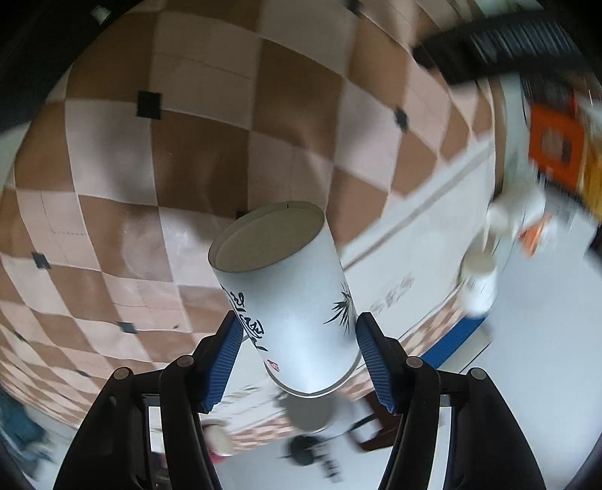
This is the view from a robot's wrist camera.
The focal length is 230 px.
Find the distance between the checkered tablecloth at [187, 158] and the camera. About 9.7 cm.
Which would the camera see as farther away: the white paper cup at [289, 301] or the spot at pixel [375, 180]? The spot at pixel [375, 180].
